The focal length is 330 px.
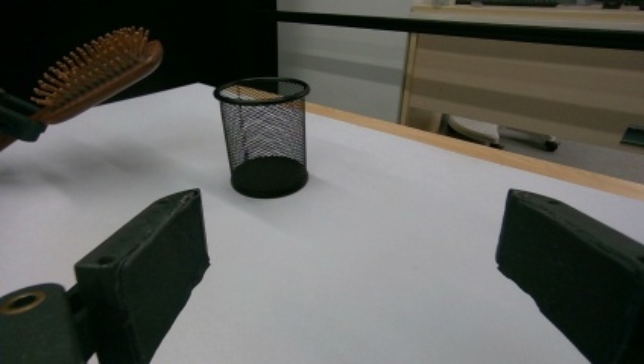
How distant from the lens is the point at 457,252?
260mm

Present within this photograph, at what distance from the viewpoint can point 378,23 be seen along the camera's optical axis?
3.750ft

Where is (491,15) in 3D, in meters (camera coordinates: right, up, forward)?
(0.606, 0.591, 1.167)

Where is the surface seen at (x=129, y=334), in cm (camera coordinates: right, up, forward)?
(-3.6, -2.9, 6.1)

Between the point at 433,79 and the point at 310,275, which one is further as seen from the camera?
the point at 433,79

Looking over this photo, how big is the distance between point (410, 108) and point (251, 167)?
4.511 ft

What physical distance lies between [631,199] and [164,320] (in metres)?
0.430

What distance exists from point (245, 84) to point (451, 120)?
1.795m

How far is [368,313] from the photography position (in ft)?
0.690

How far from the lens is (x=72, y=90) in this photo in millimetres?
310

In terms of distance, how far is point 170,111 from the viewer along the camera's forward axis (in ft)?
1.794

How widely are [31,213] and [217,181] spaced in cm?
16.7

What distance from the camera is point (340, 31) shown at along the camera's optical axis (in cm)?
153.1

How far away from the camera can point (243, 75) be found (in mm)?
1552

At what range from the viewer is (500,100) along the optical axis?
1298 millimetres

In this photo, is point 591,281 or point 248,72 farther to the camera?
point 248,72

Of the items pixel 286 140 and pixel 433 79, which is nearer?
pixel 286 140
